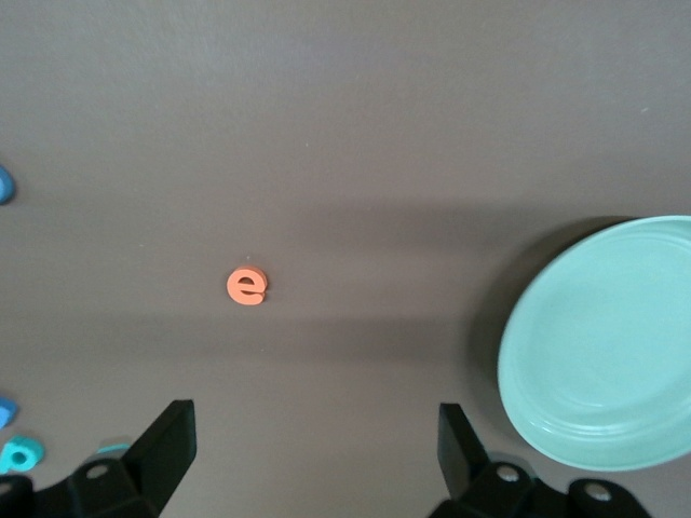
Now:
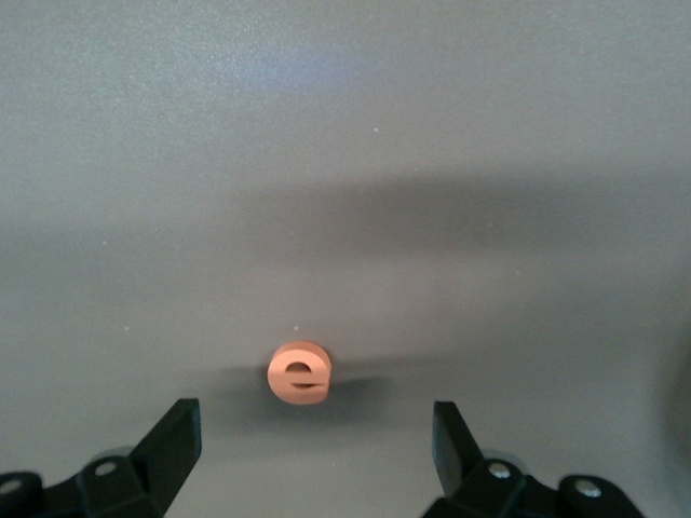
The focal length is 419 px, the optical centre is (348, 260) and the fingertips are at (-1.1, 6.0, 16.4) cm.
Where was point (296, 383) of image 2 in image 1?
[243, 290]
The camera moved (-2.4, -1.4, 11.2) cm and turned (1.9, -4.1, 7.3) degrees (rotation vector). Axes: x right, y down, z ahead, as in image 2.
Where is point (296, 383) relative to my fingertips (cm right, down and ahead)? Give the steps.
In image 1: (243, 290)
Lens distortion: small
Corrected for the turn = (243, 290) rotated by (-1.9, 4.1, -7.3) degrees = (279, 314)
Parallax in y = 314 - 383 = -69 px
Pixels from centre = 314 - 260 = 54 px
Depth = (focal length · move down - pixels from centre · move ahead) / parallax = (419 · (-1.4) - 54 · 11.2) / (-69) = (-586.6 - 604.8) / (-69) = -1191.4 / (-69) = 17.3 cm
Right of the camera = (x - centre x) · depth / focal length = (296 - 348) · 17.3 / 419 = -2.1 cm
Down from the camera = (y - centre y) · depth / focal length = (383 - 260) · 17.3 / 419 = 5.1 cm
From the fingertips = (right, down, depth) - fingertips = (-2.1, 5.1, 17.3) - (-1.1, 6.0, 16.4) = (-1.0, -0.9, 0.9) cm
Is that point where the fingertips would close? maybe
